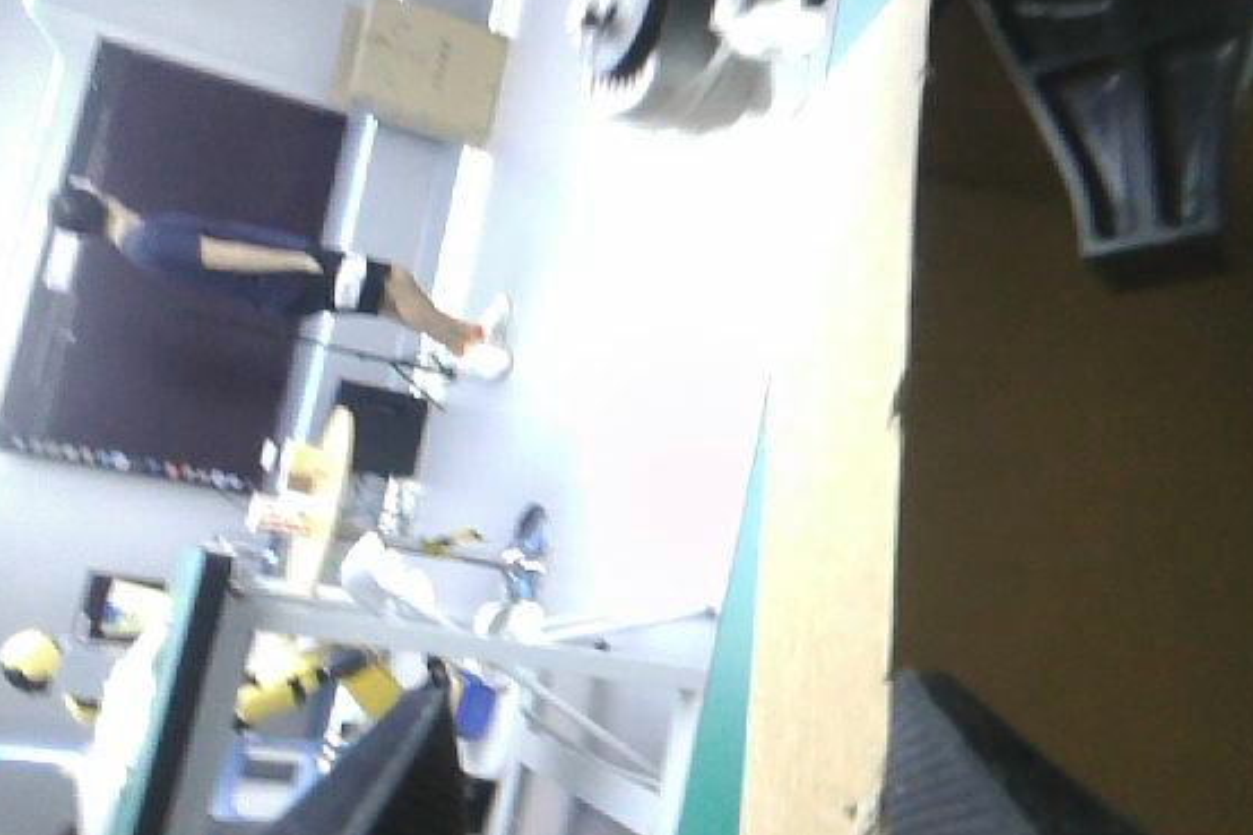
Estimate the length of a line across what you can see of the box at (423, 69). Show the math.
Real span ≈ 82.4 cm
Edge pixels: (343, 47), (499, 91)
Span in pixels = √((499 - 343)² + (91 - 47)²) = 162 px
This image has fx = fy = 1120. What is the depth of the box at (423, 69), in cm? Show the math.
Depth = focal length × real span / span in pixels = 1120 × 82.4 / 162 = 569.7 cm
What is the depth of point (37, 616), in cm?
501.4
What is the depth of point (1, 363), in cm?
532.3
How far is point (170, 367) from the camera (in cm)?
551.4
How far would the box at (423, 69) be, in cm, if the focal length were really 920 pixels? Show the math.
Depth = focal length × real span / span in pixels = 920 × 82.4 / 162 = 468.0 cm
